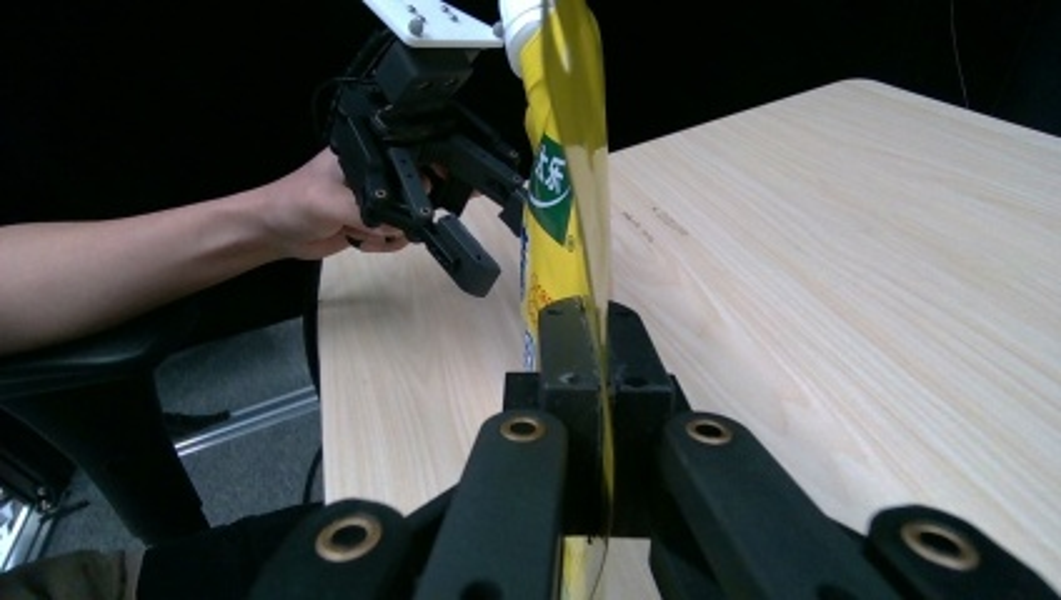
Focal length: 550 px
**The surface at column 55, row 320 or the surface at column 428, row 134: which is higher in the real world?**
the surface at column 428, row 134

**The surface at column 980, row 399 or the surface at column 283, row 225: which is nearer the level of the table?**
the surface at column 980, row 399

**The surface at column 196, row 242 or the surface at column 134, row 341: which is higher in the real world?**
the surface at column 196, row 242

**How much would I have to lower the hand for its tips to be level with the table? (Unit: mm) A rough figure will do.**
171 mm

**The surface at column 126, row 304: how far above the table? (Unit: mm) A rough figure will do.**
64 mm

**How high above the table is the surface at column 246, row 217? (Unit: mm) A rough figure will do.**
101 mm

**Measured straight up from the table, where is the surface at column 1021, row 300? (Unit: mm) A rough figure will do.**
0 mm

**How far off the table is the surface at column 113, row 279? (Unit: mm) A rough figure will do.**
84 mm

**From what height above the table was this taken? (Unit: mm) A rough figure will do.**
248 mm

